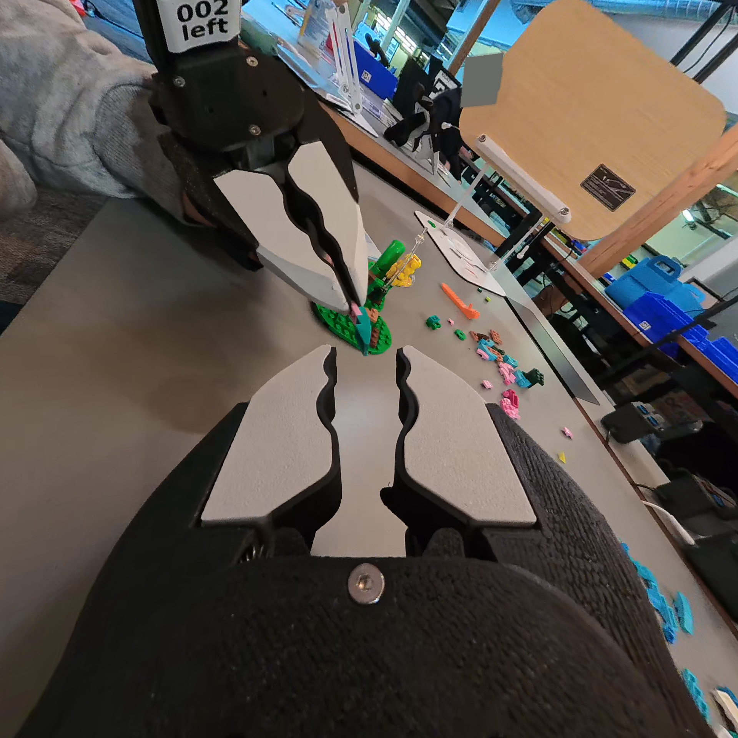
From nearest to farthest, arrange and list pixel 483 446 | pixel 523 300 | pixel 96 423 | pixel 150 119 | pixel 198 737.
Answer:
1. pixel 198 737
2. pixel 483 446
3. pixel 96 423
4. pixel 150 119
5. pixel 523 300

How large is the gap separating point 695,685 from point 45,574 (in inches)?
15.42

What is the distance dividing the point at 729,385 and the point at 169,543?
71.47 inches

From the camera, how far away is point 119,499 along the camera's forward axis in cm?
11.6

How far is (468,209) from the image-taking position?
798 millimetres

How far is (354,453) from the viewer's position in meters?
0.189

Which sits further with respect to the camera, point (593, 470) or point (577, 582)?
point (593, 470)

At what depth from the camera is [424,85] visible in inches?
29.61

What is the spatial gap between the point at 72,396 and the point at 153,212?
0.159m

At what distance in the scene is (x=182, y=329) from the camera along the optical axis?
177 millimetres

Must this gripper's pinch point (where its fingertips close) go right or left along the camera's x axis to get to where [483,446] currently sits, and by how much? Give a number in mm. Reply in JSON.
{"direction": "right", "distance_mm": 30}

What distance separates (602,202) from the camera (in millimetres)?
501

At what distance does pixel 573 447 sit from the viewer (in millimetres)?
372

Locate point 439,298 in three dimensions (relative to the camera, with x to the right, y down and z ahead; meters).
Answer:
(0.097, -0.098, 0.429)

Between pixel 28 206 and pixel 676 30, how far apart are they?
5.769 metres

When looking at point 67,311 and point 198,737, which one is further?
point 67,311

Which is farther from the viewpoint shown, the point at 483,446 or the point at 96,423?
the point at 96,423

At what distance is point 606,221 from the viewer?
0.502 meters

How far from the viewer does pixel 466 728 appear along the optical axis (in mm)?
37

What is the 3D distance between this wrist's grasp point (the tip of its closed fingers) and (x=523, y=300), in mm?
696

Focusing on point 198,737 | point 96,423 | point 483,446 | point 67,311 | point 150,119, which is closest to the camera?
point 198,737

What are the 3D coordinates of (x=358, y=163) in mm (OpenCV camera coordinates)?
(-21, -431, 650)

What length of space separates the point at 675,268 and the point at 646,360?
0.556 m

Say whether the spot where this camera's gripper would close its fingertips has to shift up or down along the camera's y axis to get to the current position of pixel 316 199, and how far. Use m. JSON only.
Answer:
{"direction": "up", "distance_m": 0.082}

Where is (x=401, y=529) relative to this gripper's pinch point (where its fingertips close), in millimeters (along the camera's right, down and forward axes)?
(19, 99, 31)

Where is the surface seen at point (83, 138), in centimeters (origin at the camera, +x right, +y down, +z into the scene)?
(-17.5, -14.1, 19.0)

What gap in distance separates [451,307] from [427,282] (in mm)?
51
